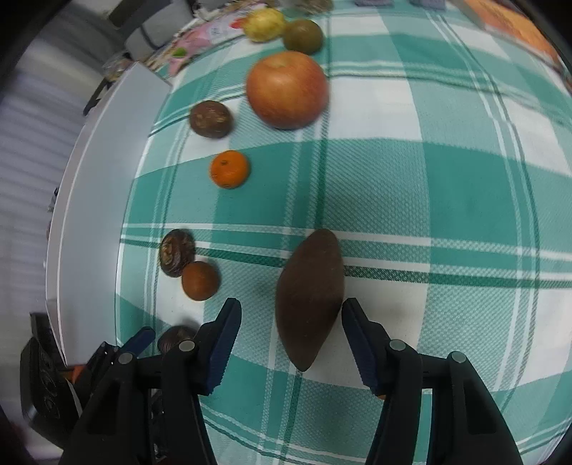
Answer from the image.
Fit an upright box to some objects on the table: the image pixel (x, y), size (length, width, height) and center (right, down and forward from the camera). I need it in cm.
small brown ball: [200, 280], [3.0, 2.2, 2.5], [-6.6, 3.8, 16.3] cm
small orange fruit: [229, 169], [3.2, 2.8, 2.4], [-4.4, -5.1, 17.4] cm

